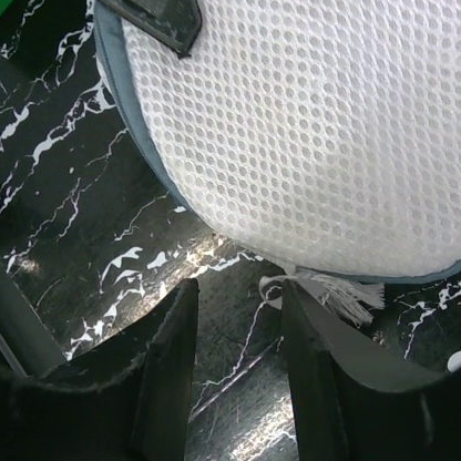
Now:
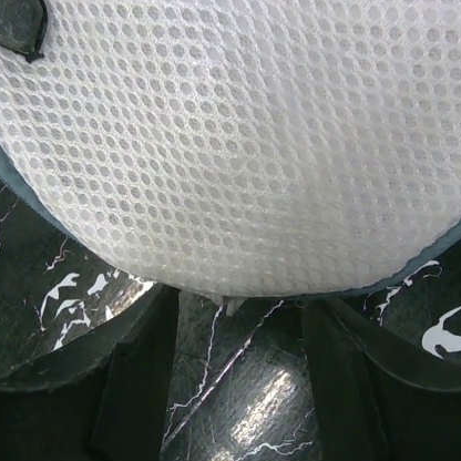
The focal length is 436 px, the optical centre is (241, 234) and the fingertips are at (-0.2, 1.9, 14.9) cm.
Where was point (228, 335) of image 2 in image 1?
[268, 325]
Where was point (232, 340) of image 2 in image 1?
[270, 331]
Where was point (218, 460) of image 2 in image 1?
[239, 439]
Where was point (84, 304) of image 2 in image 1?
[142, 276]
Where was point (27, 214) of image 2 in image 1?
[106, 189]
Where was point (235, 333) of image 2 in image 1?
[274, 324]
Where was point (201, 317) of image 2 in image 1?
[246, 305]
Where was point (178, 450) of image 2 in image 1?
[204, 423]
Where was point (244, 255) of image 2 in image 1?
[322, 234]
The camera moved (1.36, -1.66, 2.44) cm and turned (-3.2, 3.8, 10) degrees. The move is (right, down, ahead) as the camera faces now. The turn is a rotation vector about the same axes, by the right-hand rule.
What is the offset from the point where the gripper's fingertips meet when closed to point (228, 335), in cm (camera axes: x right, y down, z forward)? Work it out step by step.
In image 1: (268, 325)
Lens distortion: small
Without the rotation = (268, 325) rotated by (3.2, -3.8, -10) degrees = (252, 296)
Shift in y = 296 - 335 = -39 px
Pixels from centre = 296 - 234 = 62 px
Depth = (focal length * move down - pixels from centre * move ahead) / shift = (436 * (-1.66) - 62 * 2.44) / (-39) = (-723.76 - 151.28) / (-39) = -875.04 / (-39) = 22.4 cm
Right of the camera = (x - centre x) * depth / focal length = (228 - 241) * 22.4 / 436 = -0.7 cm
Down from the camera = (y - centre y) * depth / focal length = (335 - 234) * 22.4 / 436 = 5.2 cm
From the fingertips = (right, down, depth) - fingertips = (-0.7, 5.2, 22.4) - (-0.2, 1.9, 14.9) = (-0.5, 3.3, 7.5) cm
Would closing now pinch that exact spot? no
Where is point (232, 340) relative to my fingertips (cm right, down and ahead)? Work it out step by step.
In image 1: (270, 331)
Lens distortion: small
Without the rotation = (270, 331) rotated by (3.2, -3.8, -10) degrees = (255, 302)
Shift in y = 302 - 340 = -38 px
Pixels from centre = 302 - 234 = 68 px
Depth = (focal length * move down - pixels from centre * move ahead) / shift = (436 * (-1.66) - 68 * 2.44) / (-38) = (-723.76 - 165.92) / (-38) = -889.68 / (-38) = 23.4 cm
Right of the camera = (x - centre x) * depth / focal length = (232 - 241) * 23.4 / 436 = -0.5 cm
Down from the camera = (y - centre y) * depth / focal length = (340 - 234) * 23.4 / 436 = 5.7 cm
From the fingertips = (right, down, depth) - fingertips = (-0.5, 5.7, 23.4) - (-0.2, 1.9, 14.9) = (-0.3, 3.8, 8.5) cm
Would closing now pinch that exact spot? no
